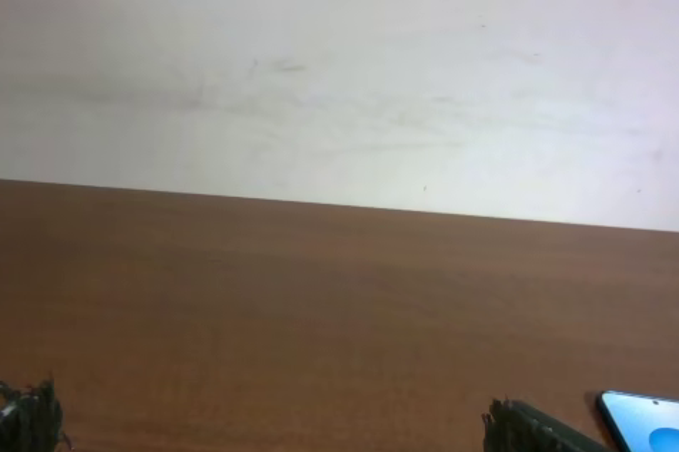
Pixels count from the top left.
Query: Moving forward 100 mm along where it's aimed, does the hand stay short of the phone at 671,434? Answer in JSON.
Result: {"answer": true}
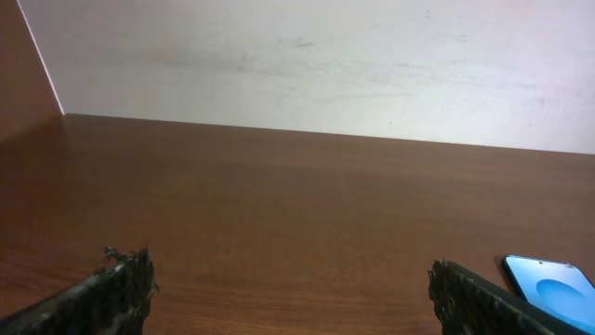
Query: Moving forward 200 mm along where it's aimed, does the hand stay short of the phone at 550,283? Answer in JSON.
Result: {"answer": false}
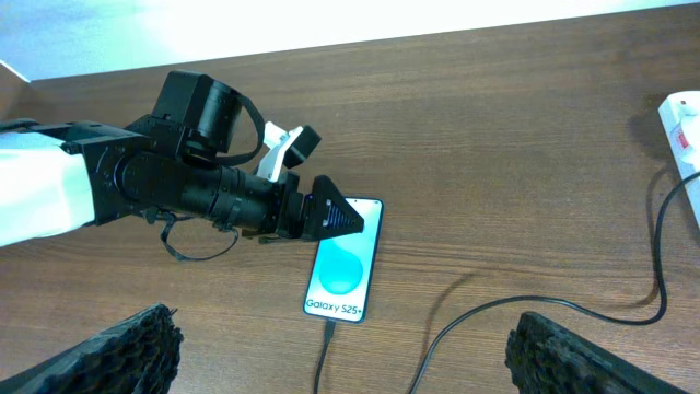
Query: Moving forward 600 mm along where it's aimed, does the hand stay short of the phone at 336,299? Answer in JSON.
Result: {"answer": false}
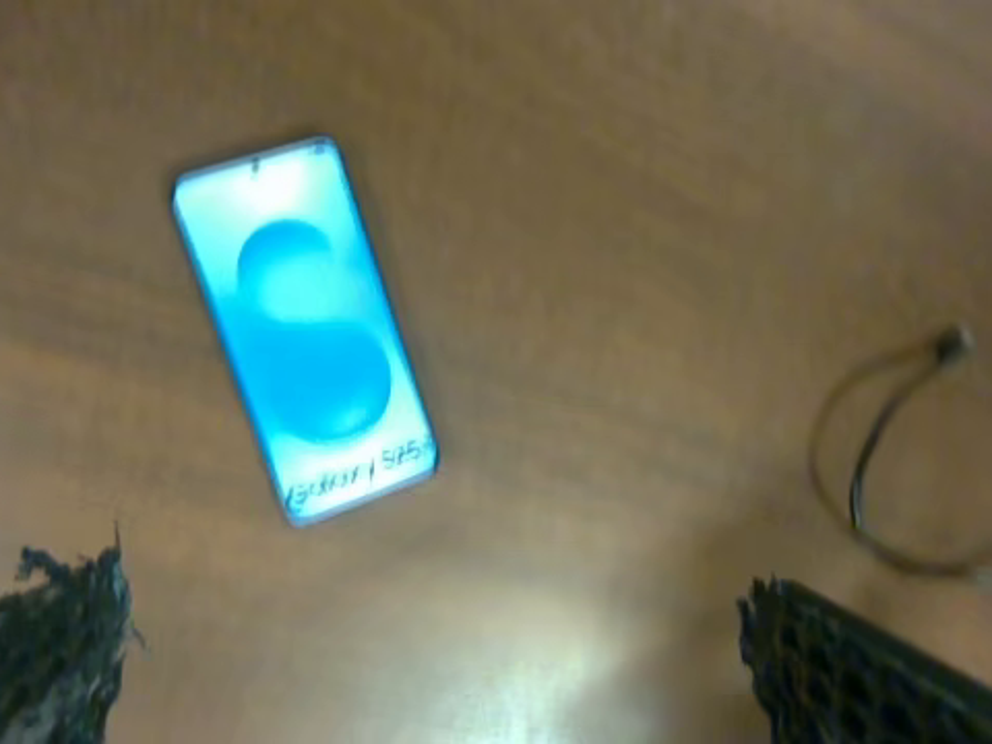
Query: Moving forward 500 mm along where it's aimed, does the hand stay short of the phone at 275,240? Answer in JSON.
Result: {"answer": false}
